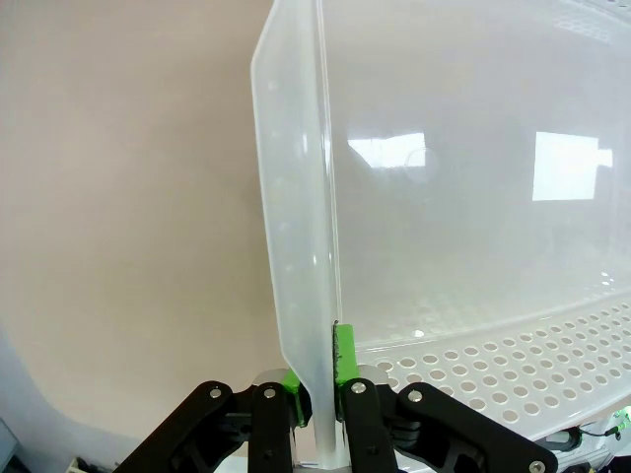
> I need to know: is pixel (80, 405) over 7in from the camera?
Yes.
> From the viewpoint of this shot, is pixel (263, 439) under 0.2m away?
Yes.
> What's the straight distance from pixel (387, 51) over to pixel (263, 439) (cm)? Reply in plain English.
The estimated distance from pixel (263, 439) to pixel (387, 51) is 15.7cm.
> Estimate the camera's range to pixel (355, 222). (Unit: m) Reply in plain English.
In this image, the depth of pixel (355, 222) is roughly 0.179m.
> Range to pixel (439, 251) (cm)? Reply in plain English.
Measured from the camera, pixel (439, 251) is 18.5cm away.
